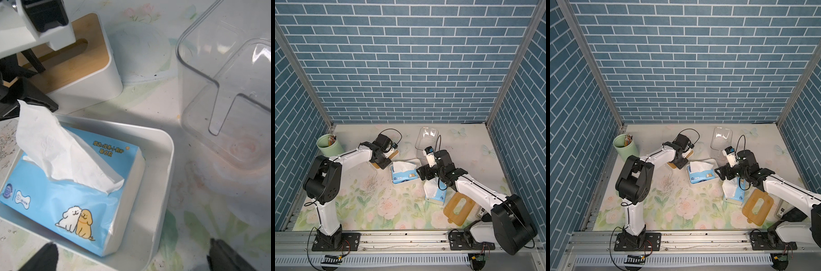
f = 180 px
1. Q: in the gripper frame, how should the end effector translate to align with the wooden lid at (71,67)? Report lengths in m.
0.078 m left and 0.073 m up.
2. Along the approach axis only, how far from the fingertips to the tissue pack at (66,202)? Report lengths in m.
0.067 m.
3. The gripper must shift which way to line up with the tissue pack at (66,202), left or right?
Left.
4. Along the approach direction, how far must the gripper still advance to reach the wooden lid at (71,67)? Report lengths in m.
0.187 m.
